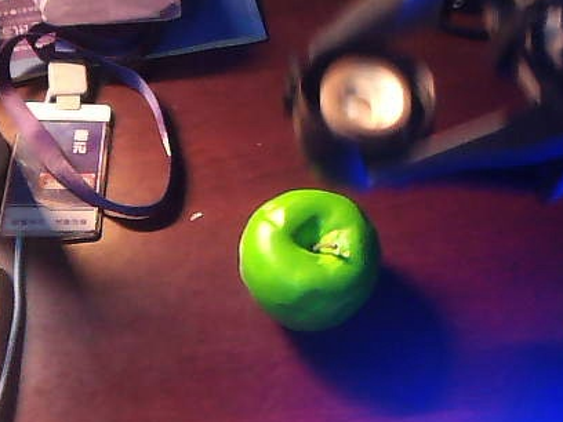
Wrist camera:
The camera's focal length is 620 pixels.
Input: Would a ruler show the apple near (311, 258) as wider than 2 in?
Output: yes
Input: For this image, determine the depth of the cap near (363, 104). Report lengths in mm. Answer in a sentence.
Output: The cap near (363, 104) has a depth from the camera of 275 mm.
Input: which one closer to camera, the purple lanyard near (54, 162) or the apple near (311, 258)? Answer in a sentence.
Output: Between the purple lanyard near (54, 162) and the apple near (311, 258), the one that comes first in depth is the apple.
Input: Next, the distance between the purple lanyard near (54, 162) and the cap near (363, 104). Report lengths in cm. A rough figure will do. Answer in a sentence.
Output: The Euclidean distance from the purple lanyard near (54, 162) to the cap near (363, 104) measures 25 cm.
